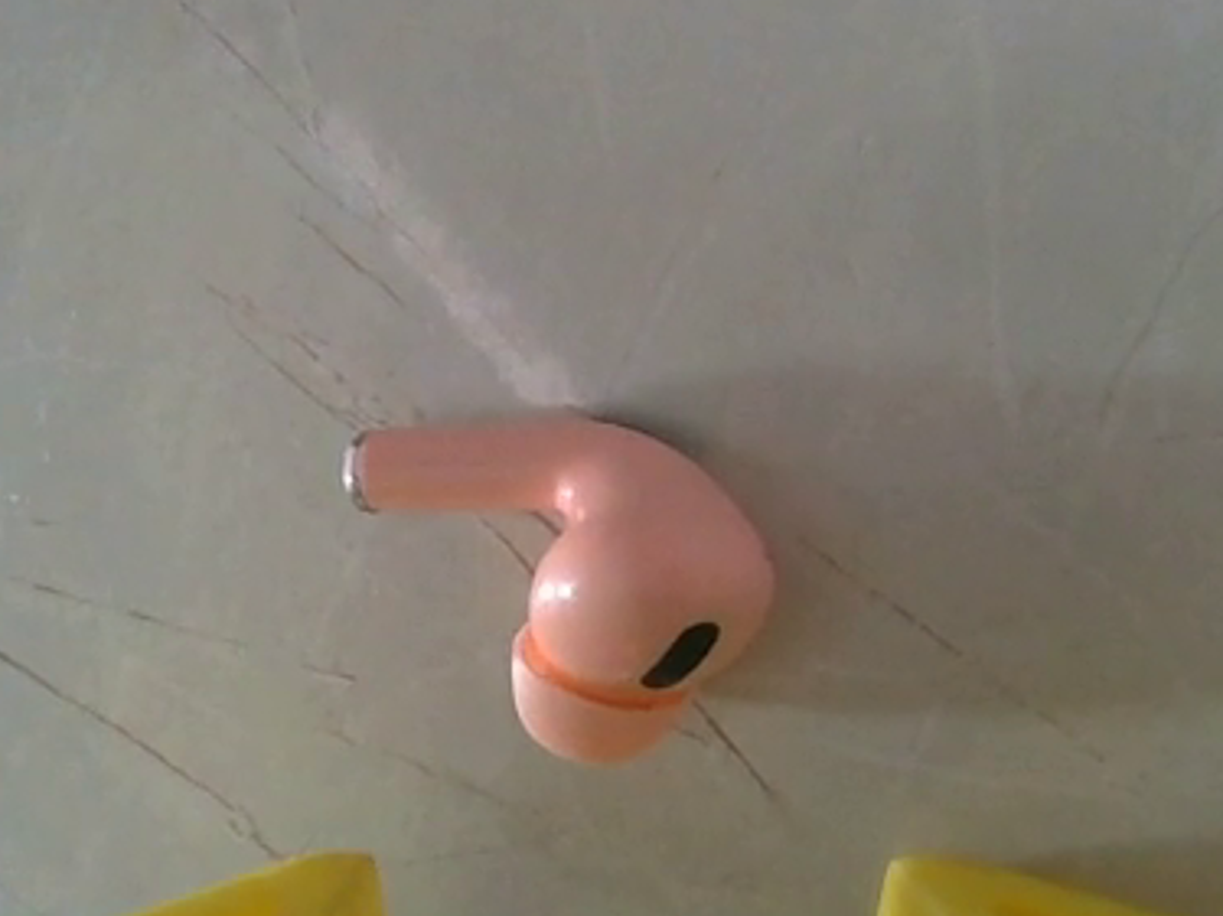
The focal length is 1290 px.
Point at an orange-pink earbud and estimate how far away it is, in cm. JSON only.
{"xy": [591, 572], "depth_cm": 8.7}
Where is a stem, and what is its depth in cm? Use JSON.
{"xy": [441, 467], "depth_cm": 9.6}
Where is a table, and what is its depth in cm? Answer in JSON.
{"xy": [1152, 40], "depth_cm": 7.8}
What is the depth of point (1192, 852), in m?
0.084
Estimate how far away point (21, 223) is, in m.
0.109
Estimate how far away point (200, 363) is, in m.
0.105
